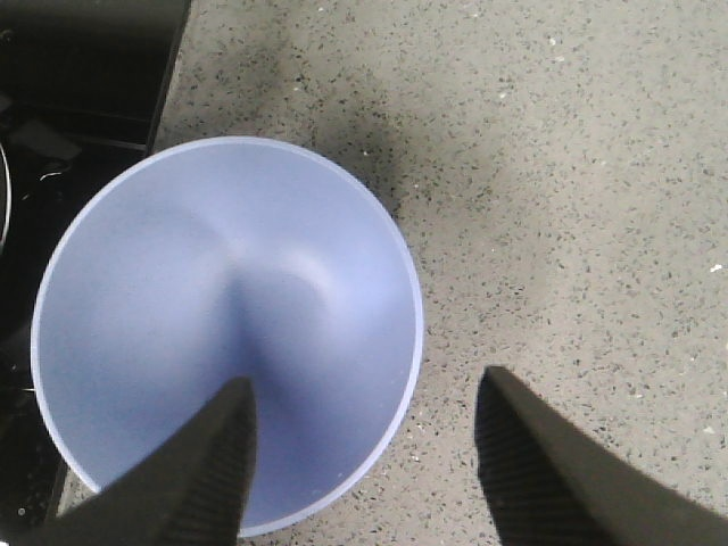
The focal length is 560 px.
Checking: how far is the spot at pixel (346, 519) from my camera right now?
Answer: 0.259m
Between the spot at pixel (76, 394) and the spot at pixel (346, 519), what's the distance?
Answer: 0.130m
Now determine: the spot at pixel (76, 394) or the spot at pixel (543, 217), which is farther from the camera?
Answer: The spot at pixel (543, 217)
